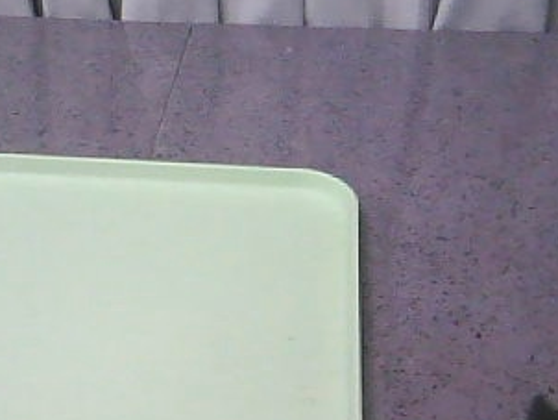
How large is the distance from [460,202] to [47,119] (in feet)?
0.913

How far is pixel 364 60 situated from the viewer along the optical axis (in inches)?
27.29

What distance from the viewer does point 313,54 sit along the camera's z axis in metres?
0.702

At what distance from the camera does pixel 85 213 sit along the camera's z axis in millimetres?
509

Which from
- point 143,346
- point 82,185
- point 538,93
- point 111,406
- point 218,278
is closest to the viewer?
point 111,406

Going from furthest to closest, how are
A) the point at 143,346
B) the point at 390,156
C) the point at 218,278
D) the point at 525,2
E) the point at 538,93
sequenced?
the point at 525,2
the point at 538,93
the point at 390,156
the point at 218,278
the point at 143,346

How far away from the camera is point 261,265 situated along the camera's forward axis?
479 mm

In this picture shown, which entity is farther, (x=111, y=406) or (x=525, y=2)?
(x=525, y=2)

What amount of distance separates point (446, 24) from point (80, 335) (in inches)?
17.16

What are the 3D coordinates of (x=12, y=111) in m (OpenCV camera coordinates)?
(-0.182, -0.067, 0.618)

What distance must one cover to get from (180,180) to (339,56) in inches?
8.42

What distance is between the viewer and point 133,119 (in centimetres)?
61.3

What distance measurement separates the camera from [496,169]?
0.567 metres

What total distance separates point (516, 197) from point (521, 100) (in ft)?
0.409

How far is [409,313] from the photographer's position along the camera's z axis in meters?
0.454

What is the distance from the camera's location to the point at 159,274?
1.541 ft

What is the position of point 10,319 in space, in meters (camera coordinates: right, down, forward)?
(-0.131, 0.053, 0.436)

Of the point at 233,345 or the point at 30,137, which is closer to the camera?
the point at 233,345

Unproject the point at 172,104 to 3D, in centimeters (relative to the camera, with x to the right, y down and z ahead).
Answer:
(-7.4, -7.3, 63.1)

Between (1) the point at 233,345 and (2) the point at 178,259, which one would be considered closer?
(1) the point at 233,345

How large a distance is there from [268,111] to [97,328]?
0.242 metres

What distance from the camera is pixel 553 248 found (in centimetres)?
50.1

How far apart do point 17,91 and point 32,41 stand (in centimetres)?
8.7
